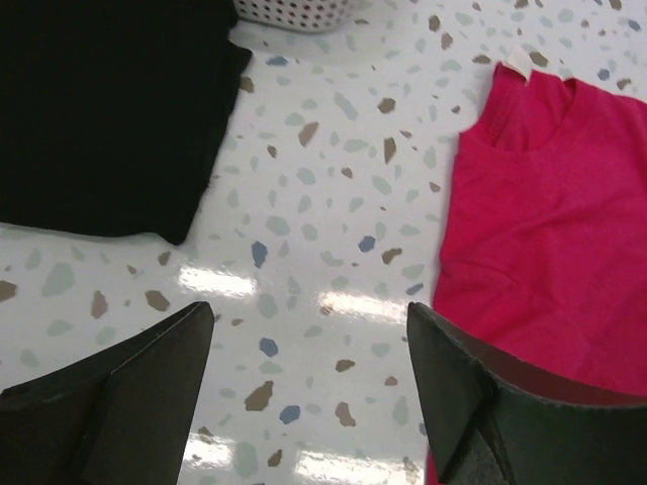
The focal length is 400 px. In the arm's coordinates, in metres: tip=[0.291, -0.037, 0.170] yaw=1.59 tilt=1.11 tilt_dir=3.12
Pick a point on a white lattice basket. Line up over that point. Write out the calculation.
White lattice basket: pixel (304, 15)
Spot straight below the gripper: (299, 333)
Offset right in the image ≈ -0.003 m
Offset up in the image ≈ 0.274 m
Image right, in the arm's axes = (cos(yaw), sin(yaw)) = (cos(1.59), sin(1.59)) = (-0.019, 1.000)
Image up, in the arm's axes = (-sin(yaw), cos(yaw)) = (-1.000, -0.019)
Move = offset right × image right + offset up × image up = -0.003 × (-0.019, 1.000) + 0.274 × (-1.000, -0.019) = (-0.274, -0.008) m
Target = tip + move = (0.291, -0.037) + (-0.274, -0.008) = (0.017, -0.045) m
Length of the move = √((-0.274)² + (-0.008)²) = 0.274 m
Already lined up (within 0.02 m)? 0.274 ≥ 0.02, so no
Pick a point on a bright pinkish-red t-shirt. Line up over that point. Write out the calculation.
Bright pinkish-red t-shirt: pixel (542, 278)
Spot straight below the gripper: (299, 333)
Offset right in the image ≈ 0.201 m
Offset up in the image ≈ 0.045 m
Image right, in the arm's axes = (cos(yaw), sin(yaw)) = (cos(1.59), sin(1.59)) = (-0.019, 1.000)
Image up, in the arm's axes = (-sin(yaw), cos(yaw)) = (-1.000, -0.019)
Move = offset right × image right + offset up × image up = 0.201 × (-0.019, 1.000) + 0.045 × (-1.000, -0.019) = (-0.049, 0.200) m
Target = tip + move = (0.291, -0.037) + (-0.049, 0.200) = (0.242, 0.163) m
Length of the move = √((-0.049)² + 0.200²) = 0.206 m
Already lined up (within 0.02 m)? 0.206 ≥ 0.02, so no
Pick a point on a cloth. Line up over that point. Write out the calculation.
Cloth: pixel (119, 88)
Spot straight below the gripper: (299, 333)
Offset right in the image ≈ -0.151 m
Offset up in the image ≈ 0.192 m
Image right, in the arm's axes = (cos(yaw), sin(yaw)) = (cos(1.59), sin(1.59)) = (-0.019, 1.000)
Image up, in the arm's axes = (-sin(yaw), cos(yaw)) = (-1.000, -0.019)
Move = offset right × image right + offset up × image up = -0.151 × (-0.019, 1.000) + 0.192 × (-1.000, -0.019) = (-0.189, -0.155) m
Target = tip + move = (0.291, -0.037) + (-0.189, -0.155) = (0.102, -0.192) m
Length of the move = √((-0.189)² + (-0.155)²) = 0.244 m
Already lined up (within 0.02 m)? 0.244 ≥ 0.02, so no
